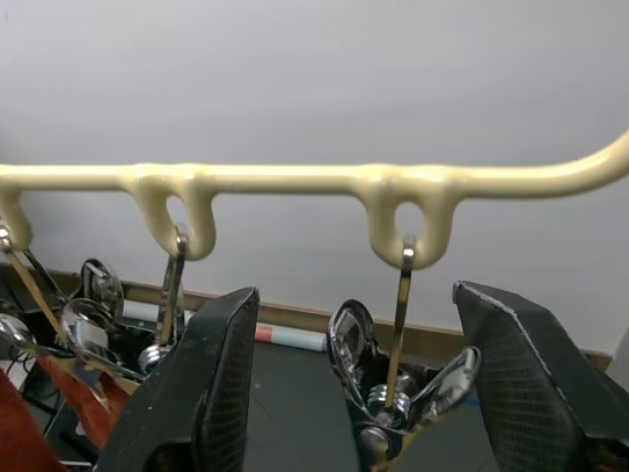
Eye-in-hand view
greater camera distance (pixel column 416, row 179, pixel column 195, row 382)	pixel column 416, row 179
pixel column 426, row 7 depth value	67 cm
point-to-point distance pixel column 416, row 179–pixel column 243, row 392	6 cm
